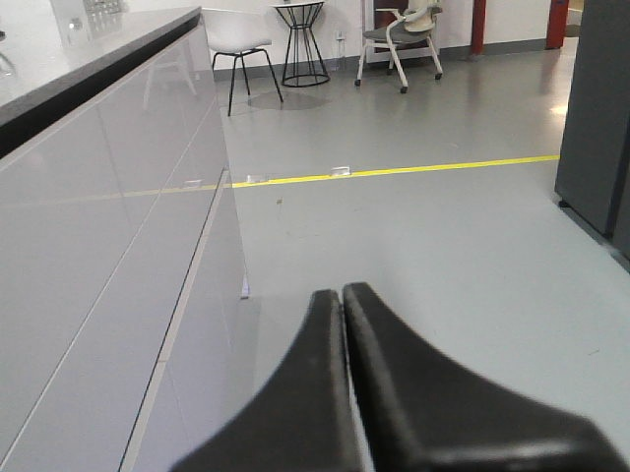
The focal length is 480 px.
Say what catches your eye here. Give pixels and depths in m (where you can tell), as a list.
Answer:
- dark countertop (90, 69): 0.567 m
- small table (300, 40)

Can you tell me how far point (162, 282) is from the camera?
0.78 meters

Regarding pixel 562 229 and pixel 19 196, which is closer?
pixel 19 196

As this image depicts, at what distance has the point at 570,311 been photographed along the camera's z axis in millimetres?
1465

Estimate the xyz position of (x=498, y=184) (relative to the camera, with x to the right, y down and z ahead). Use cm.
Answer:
(89.9, -14.1, 225.8)

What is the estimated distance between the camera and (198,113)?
1.10m

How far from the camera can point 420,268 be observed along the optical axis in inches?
67.72

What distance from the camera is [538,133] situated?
2.79m

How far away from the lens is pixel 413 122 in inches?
124.00

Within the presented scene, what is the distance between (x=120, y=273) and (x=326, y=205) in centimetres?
164.7

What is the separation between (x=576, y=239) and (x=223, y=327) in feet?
4.43

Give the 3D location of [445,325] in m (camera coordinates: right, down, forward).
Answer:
(0.421, 0.330, 1.454)

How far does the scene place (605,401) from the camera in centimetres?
117.3

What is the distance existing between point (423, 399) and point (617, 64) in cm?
185.9

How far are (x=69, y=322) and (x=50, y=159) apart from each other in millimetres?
160

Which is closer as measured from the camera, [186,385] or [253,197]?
[186,385]

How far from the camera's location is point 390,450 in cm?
6.8
